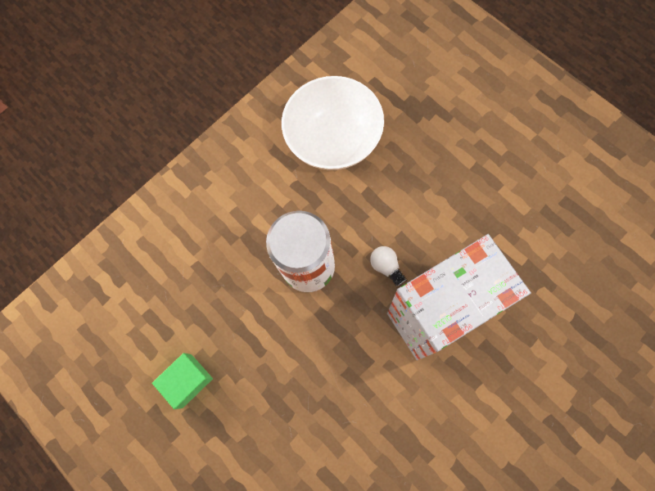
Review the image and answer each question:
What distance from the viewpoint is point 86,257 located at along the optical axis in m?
0.662

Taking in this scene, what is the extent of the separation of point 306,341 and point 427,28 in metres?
0.463

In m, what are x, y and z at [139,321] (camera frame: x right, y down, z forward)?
(-0.232, 0.093, 0.636)

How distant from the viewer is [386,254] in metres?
0.609

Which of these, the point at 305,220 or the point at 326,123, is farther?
the point at 326,123

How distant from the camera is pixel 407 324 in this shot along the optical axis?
20.57 inches

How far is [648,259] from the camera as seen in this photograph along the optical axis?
0.622 metres

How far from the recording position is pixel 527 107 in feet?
2.242

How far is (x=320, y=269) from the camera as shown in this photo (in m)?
0.544

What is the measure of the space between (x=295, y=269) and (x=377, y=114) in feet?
0.822

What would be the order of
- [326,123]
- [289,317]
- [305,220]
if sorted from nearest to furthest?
[305,220], [289,317], [326,123]

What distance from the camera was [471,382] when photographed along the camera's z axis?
0.596 m

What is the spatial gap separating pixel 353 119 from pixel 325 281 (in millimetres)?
226

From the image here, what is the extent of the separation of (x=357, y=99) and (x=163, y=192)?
282 millimetres

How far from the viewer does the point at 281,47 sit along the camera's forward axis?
1.807m

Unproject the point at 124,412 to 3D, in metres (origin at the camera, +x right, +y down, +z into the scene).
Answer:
(-0.240, 0.197, 0.609)

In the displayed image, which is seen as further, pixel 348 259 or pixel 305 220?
pixel 348 259
